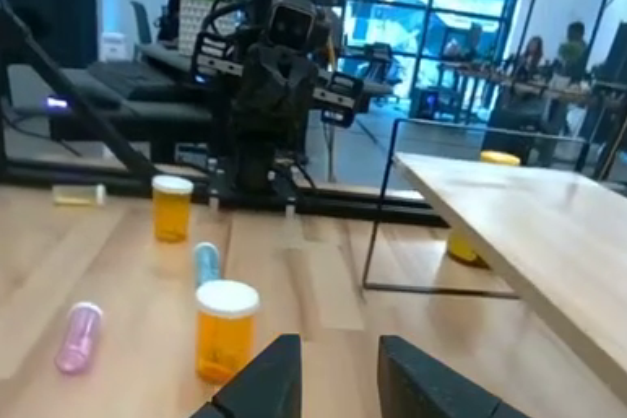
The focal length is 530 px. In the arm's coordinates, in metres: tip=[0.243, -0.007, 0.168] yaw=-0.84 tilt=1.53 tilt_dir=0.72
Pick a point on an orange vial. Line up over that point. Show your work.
Orange vial: pixel (228, 300)
Where the gripper would land: below the image
Error right in the image ≈ -0.043 m
Error up in the image ≈ 0.240 m
Image right, in the arm's axes = (cos(yaw), sin(yaw)) = (cos(-0.84), sin(-0.84)) = (0.667, -0.745)
Image up, in the arm's axes = (-sin(yaw), cos(yaw)) = (0.745, 0.667)
Move = error right · image right + error up · image up = -0.043 · (0.667, -0.745) + 0.240 · (0.745, 0.667) = (0.150, 0.192) m
Goal = tip + move = (0.243, -0.007) + (0.150, 0.192) = (0.393, 0.185) m
Distance to move = √(0.150² + 0.192²) = 0.244 m
Lined up already (within 0.02 m)? 0.244 ≥ 0.02, so no
